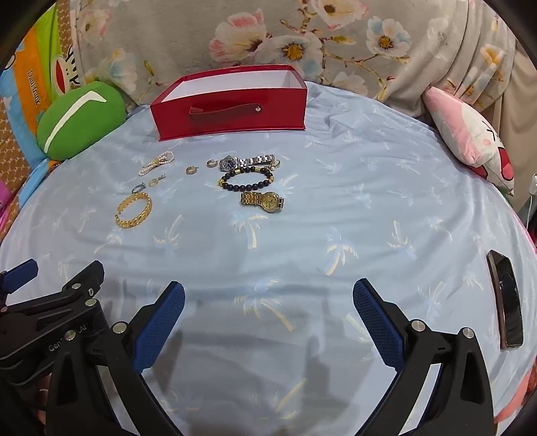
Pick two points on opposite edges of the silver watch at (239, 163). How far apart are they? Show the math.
True span ≈ 8.1 cm
Edges: (219, 164), (272, 162)
Apparent span = √((272 − 219)² + (164 − 162)²) = 53 px
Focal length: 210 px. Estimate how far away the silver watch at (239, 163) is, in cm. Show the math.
Depth = focal length × true span / apparent span = 210 × 8.1 / 53 = 32.1 cm
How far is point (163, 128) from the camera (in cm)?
37.4
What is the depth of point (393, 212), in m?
0.244
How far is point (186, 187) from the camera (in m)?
0.270
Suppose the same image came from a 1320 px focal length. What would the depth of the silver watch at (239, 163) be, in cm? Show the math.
Depth = focal length × true span / apparent span = 1320 × 8.1 / 53 = 201.7 cm
